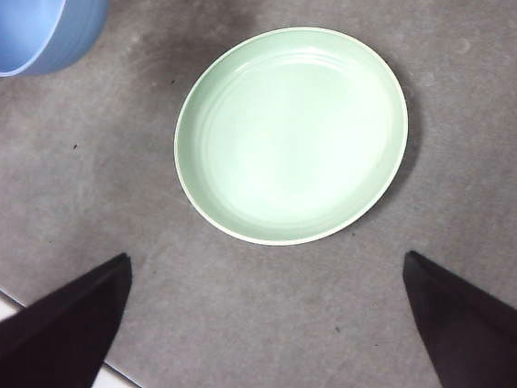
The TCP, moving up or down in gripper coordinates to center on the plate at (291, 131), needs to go 3.2 cm down.
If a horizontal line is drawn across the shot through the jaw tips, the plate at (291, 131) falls above it.
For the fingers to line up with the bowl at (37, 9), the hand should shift 18.9 cm to the left.
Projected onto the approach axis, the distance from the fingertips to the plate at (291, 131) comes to 25.2 cm.
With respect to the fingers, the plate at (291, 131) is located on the right.
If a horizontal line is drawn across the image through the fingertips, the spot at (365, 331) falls below it.
